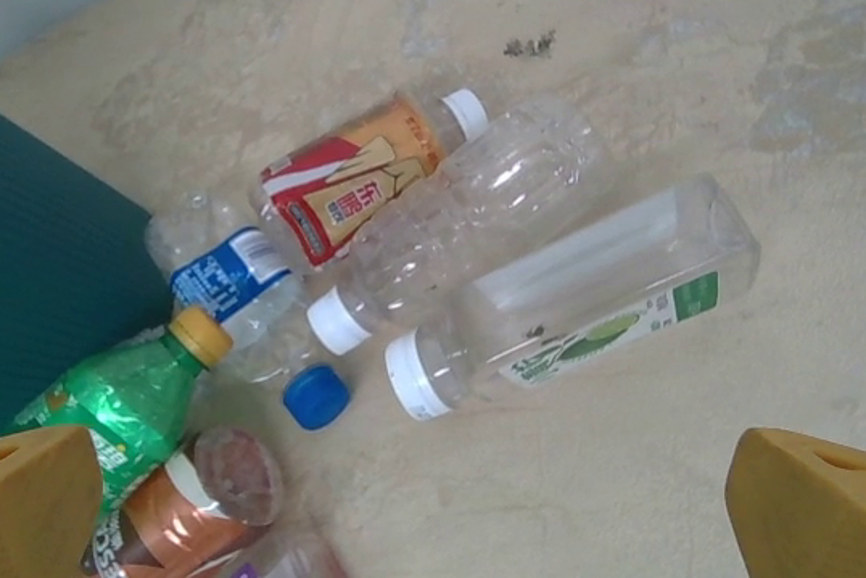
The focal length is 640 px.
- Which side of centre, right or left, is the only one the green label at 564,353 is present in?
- Right.
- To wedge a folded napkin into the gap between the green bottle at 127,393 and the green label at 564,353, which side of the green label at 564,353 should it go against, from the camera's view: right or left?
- Left.
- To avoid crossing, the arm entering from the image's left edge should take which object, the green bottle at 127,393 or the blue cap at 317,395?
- The green bottle.
